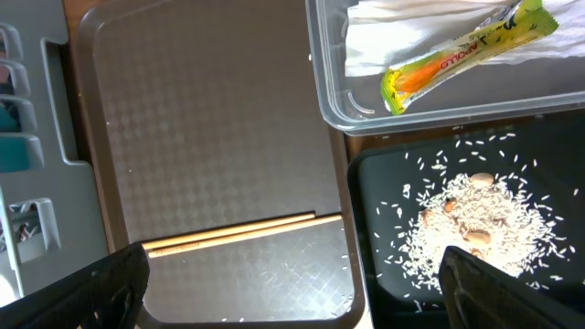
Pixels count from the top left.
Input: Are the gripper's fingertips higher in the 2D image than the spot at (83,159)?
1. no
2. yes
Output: 1
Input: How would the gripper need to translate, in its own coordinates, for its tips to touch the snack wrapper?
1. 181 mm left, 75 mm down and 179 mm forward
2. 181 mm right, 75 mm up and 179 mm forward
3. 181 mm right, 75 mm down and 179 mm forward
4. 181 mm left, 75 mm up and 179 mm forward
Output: 2
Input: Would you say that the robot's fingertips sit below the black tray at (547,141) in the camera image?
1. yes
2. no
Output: 1
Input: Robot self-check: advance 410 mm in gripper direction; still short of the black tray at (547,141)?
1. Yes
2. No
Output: 2
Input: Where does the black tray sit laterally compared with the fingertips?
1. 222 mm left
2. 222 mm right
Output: 2
